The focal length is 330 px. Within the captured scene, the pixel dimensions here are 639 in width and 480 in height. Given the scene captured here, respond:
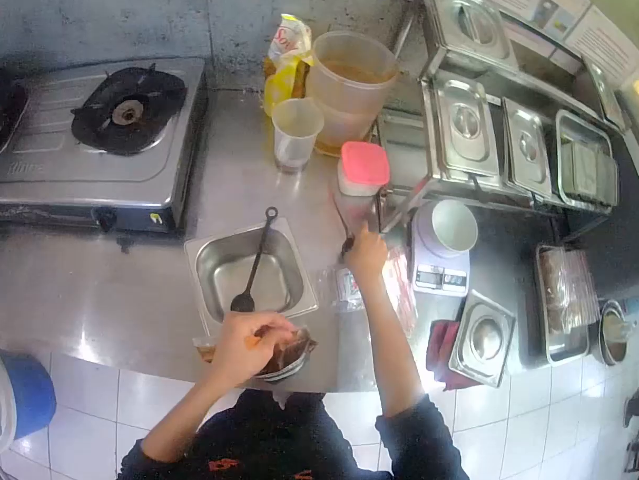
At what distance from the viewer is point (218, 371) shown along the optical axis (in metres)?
0.322

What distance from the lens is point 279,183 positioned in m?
0.731

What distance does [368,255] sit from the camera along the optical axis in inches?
20.72

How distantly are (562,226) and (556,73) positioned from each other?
15.65 inches

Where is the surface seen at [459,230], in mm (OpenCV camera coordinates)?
(276, -16, 596)

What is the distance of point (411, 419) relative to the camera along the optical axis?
0.338m

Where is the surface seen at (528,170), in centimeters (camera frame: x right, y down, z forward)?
(37.8, -11.8, 48.1)

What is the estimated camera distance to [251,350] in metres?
0.328

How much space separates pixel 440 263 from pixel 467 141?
0.256 metres

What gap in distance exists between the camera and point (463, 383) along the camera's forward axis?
576 millimetres

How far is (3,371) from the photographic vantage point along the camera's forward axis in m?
0.650

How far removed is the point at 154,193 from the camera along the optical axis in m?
0.489

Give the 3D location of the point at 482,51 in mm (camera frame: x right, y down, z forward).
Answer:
(272, -295, 408)

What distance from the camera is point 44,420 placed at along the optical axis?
2.967ft
